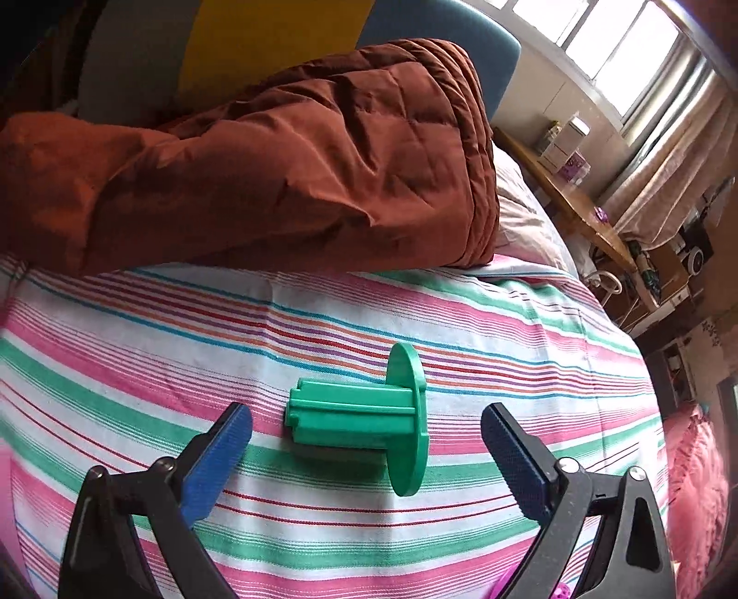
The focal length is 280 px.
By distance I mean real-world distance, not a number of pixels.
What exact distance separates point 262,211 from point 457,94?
0.742 feet

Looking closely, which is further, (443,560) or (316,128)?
(316,128)

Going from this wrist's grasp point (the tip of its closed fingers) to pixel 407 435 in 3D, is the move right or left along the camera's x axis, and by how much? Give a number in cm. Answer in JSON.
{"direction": "right", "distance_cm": 1.8}

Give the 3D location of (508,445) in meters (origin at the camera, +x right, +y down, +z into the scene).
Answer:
(0.052, 0.044, 0.086)

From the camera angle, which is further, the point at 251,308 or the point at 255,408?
the point at 251,308

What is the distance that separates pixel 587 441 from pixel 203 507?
0.296 meters

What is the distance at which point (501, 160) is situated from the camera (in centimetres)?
35.8

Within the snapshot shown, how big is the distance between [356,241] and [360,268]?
0.97 inches

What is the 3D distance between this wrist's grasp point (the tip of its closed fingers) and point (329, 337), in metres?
0.043

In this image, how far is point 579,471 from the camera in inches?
2.28

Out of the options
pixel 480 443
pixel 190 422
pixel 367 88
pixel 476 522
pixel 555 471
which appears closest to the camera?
pixel 555 471

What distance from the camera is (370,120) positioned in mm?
176

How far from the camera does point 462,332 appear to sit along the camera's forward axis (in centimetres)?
19.5

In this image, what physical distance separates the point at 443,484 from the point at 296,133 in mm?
218

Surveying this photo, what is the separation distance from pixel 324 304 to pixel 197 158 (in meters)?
0.113

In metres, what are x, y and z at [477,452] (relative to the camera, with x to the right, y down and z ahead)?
(0.069, 0.081, 0.154)

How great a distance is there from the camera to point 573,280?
0.301 m

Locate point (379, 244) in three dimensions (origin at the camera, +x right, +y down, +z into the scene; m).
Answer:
(0.008, -0.047, 0.168)

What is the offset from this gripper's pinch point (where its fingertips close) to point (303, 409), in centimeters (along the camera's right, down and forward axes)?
(-2.4, -0.1, -2.7)

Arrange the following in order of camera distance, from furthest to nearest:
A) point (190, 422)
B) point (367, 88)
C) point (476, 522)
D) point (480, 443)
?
point (367, 88)
point (480, 443)
point (476, 522)
point (190, 422)

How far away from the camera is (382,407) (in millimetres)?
113

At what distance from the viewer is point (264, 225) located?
5.28 inches

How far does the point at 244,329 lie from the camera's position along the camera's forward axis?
0.469ft

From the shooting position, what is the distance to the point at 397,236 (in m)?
0.168

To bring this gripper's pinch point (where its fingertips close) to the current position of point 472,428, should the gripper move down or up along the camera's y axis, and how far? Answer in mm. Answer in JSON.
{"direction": "down", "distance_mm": 32}

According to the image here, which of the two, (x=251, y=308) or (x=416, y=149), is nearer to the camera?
(x=251, y=308)

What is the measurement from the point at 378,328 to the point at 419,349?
0.029 meters
